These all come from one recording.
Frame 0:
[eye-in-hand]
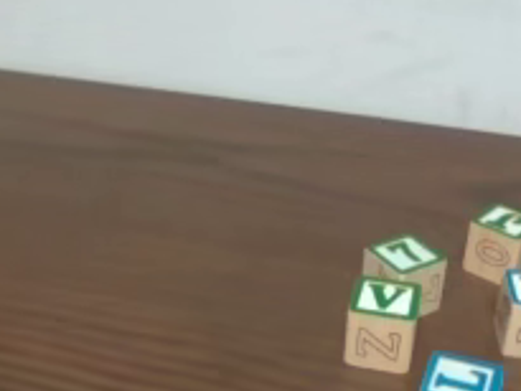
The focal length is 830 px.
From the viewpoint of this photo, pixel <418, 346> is 38.4 cm away.
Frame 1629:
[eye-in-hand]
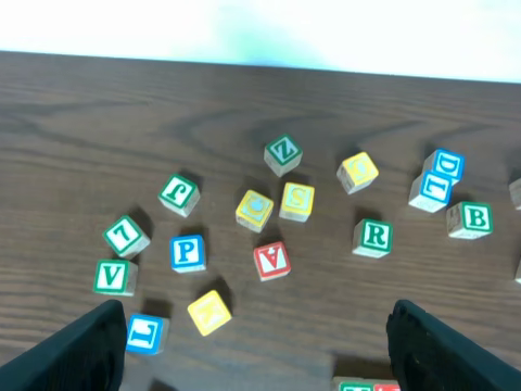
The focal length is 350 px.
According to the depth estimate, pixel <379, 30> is 39.0 cm from the camera.
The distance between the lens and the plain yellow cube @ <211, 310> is 32.0 cm.
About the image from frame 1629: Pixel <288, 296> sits 35.5 cm from the camera.
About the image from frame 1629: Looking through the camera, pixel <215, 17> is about 38.6 cm away.
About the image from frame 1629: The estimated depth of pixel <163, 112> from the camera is 42.2 cm.
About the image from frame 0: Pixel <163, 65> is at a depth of 66.7 cm.
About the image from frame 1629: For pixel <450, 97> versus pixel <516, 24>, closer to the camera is pixel <516, 24>.
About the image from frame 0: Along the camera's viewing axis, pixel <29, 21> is 68.7 cm out.
